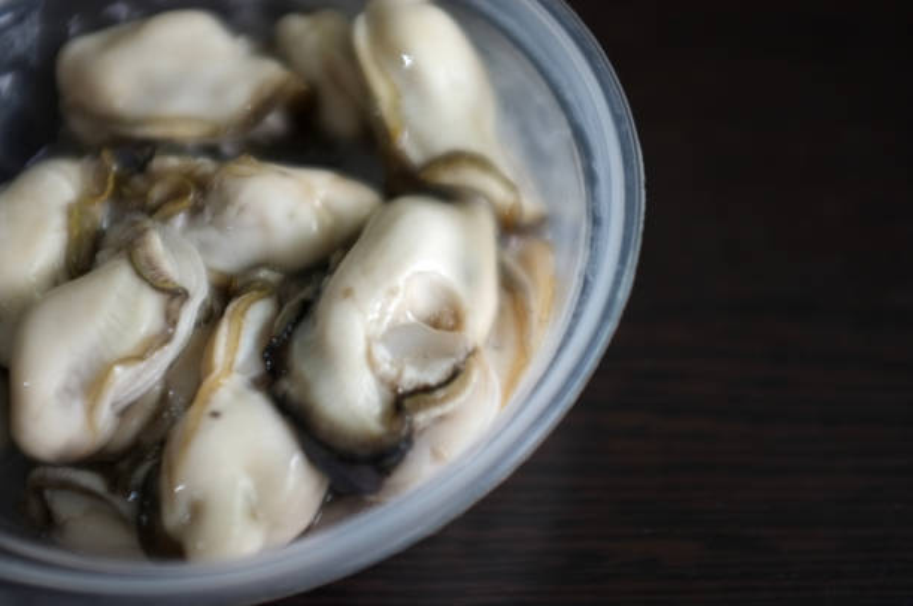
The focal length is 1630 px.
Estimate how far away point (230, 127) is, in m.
0.36
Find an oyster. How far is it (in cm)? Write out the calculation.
Position in the image: (236, 451)
Edge pixels: (233, 555), (242, 296)
Apparent size = √((242 - 233)² + (555 - 296)²) = 259 px
True size ≈ 4.8 cm
Distance = focal length × true size / apparent size = 1630 × 4.8 / 259 = 30.2 cm
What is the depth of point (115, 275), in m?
0.31
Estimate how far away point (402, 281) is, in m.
0.32
